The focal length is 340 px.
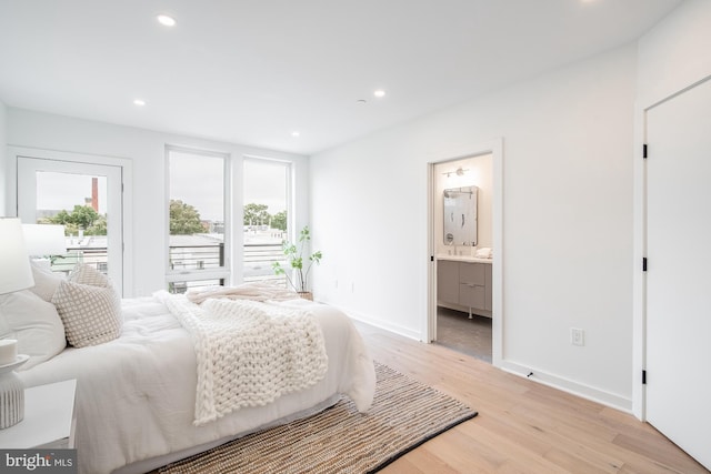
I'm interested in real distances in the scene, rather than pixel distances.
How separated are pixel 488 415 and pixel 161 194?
4247 mm

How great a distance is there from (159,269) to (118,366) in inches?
118

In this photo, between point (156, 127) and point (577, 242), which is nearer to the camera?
point (577, 242)

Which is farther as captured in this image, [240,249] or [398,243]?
[240,249]

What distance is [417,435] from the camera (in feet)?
6.59

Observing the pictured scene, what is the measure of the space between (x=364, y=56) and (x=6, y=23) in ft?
7.29

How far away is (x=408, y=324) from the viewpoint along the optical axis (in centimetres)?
394

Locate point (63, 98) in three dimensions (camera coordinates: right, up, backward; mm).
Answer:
(-2747, 1308, -3223)

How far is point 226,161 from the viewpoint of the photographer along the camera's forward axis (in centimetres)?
494

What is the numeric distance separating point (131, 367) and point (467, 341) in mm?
3202

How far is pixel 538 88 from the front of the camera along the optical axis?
9.10 ft

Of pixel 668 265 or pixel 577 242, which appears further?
pixel 577 242

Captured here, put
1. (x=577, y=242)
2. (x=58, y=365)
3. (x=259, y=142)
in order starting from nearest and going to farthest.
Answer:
(x=58, y=365)
(x=577, y=242)
(x=259, y=142)

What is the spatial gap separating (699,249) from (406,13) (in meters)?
2.06

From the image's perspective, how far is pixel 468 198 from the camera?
4996 mm

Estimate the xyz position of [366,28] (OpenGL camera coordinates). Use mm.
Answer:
(66, 1301, -2131)

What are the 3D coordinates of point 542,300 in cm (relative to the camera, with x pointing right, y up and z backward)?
(151, -51, -276)

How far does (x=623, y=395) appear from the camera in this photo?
2.32 meters

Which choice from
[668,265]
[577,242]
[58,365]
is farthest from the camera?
[577,242]

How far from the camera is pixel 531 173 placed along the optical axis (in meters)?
2.82

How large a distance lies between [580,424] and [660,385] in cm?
51

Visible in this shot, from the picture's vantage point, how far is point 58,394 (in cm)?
127

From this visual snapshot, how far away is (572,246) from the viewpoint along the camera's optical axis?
102 inches
